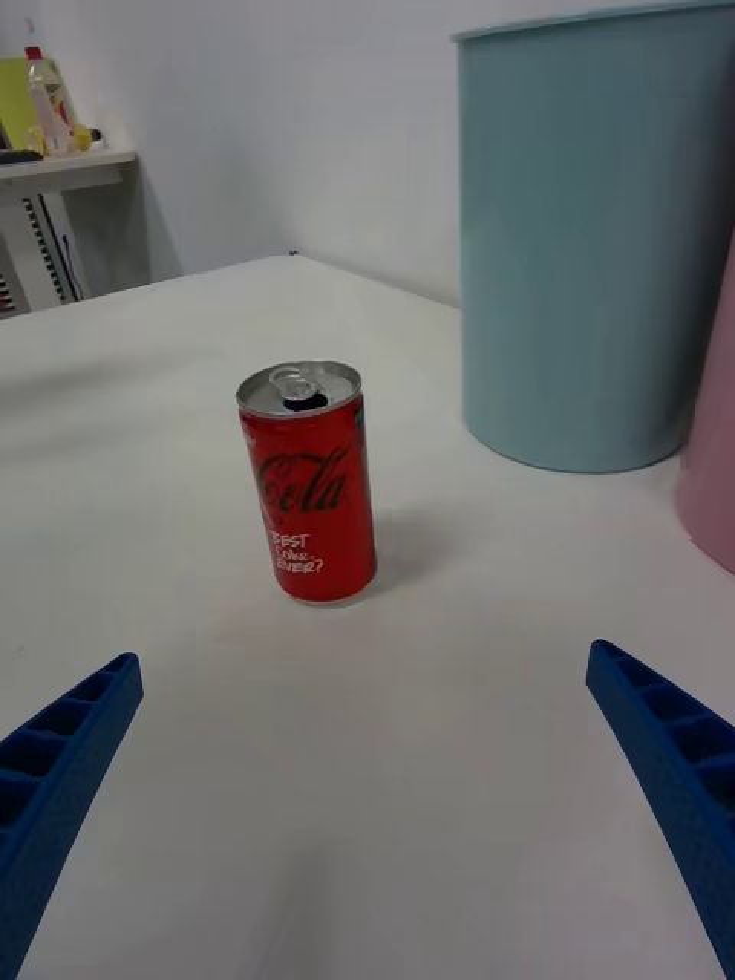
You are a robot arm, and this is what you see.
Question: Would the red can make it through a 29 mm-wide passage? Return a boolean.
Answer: False

